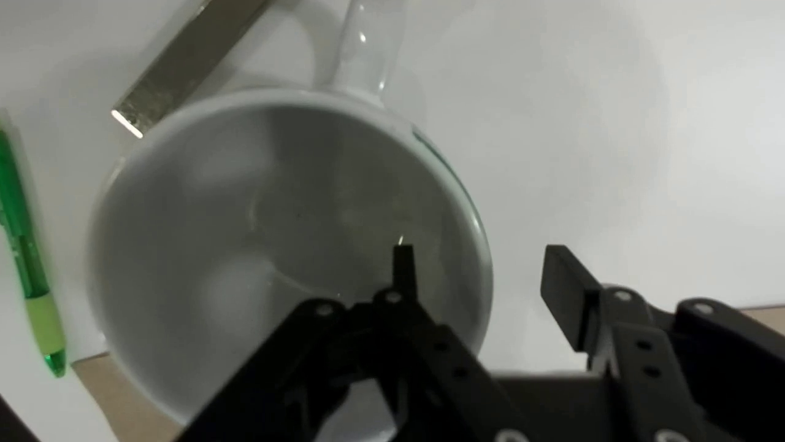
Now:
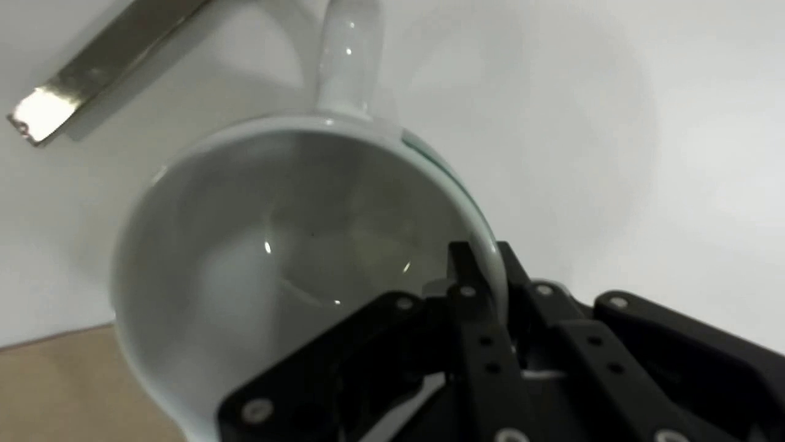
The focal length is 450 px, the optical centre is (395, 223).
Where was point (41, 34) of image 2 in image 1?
[134, 25]
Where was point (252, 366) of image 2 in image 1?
hidden
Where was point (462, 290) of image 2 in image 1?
on the gripper
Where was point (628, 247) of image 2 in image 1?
[755, 179]
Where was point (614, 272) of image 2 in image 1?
[739, 208]
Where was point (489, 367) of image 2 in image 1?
on the gripper
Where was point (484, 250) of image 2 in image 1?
moved
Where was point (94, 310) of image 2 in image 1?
hidden
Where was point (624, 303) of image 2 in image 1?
on the gripper
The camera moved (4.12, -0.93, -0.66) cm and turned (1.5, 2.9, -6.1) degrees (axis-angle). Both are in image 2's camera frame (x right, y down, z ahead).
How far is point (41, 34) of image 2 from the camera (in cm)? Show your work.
Same point in image 1: (134, 25)
Lens distortion: small
Without the rotation = (134, 25) rotated by (-1.5, -2.9, 6.1) degrees = (129, 5)
Disparity in x = 129 − 41 = 88 px
Pixels from centre = 129 − 395 = -266 px
Depth = (focal length × move right − pixels from centre × move ahead) ÷ disparity = (450 × 4.12 − (-266) × (-0.66)) ÷ 88 = (1854 − 175.56) ÷ 88 = 1678.44 ÷ 88 = 19.1 cm
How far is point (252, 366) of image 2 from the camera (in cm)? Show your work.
Same point in image 1: hidden, so can't triangulate
Estimated depth ≈ 18.1 cm
